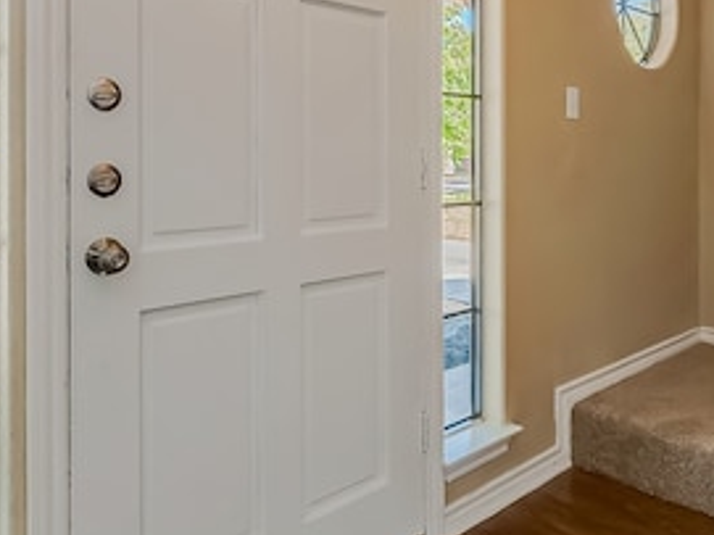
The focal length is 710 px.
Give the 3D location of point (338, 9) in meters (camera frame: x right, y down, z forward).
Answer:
(-0.04, -0.62, 1.62)

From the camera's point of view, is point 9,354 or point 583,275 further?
point 583,275

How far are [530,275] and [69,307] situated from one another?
1.39 m

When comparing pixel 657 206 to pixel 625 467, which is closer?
pixel 625 467

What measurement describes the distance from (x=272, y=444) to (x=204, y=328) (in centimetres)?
32

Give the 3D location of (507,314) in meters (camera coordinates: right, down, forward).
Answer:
(0.47, 0.13, 2.18)

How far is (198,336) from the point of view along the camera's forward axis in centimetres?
153

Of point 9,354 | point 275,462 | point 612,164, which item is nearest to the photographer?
point 9,354

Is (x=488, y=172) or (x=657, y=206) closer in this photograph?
(x=488, y=172)

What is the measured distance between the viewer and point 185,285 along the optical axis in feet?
4.85

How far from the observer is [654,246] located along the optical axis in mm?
2834

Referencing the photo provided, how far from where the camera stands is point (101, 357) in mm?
1387

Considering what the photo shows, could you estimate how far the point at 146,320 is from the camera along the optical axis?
144 cm

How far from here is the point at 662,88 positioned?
2.79 metres

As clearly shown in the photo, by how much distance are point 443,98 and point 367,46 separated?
37 cm

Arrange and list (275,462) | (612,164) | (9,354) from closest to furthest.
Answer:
(9,354)
(275,462)
(612,164)

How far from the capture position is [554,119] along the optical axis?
2258mm

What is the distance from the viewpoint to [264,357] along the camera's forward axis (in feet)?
5.35

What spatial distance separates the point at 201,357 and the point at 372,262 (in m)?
0.48

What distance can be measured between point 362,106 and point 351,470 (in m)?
0.88

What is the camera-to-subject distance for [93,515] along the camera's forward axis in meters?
1.42

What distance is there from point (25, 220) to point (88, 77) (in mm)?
267

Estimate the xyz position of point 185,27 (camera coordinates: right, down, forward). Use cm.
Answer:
(-33, -48, 140)
